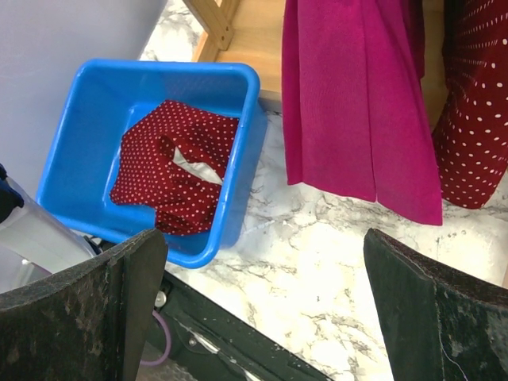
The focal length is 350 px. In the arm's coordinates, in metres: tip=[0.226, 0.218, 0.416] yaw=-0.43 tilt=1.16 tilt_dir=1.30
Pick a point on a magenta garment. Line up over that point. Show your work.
Magenta garment: at (358, 139)
Where the gripper would land: (366, 268)
Offset right in the picture ≈ 0.031 m (as if seen from straight overhead; perspective puts the point's pixel left of the landing spot)
Offset up in the picture ≈ 0.087 m
Picture right, in the arm's axes = (cos(yaw), sin(yaw)) = (cos(-0.43), sin(-0.43)) = (0.909, -0.417)
Picture up, in the arm's axes = (-sin(yaw), cos(yaw)) = (0.417, 0.909)
Move = offset right × picture right + offset up × picture up = 0.031 × (0.909, -0.417) + 0.087 × (0.417, 0.909) = (0.064, 0.066) m
New position = tip + move = (0.226, 0.218) + (0.064, 0.066) = (0.290, 0.284) m
Length of the move = √(0.064² + 0.066²) = 0.092 m
Already lined up (within 0.02 m)? 0.092 ≥ 0.02, so no
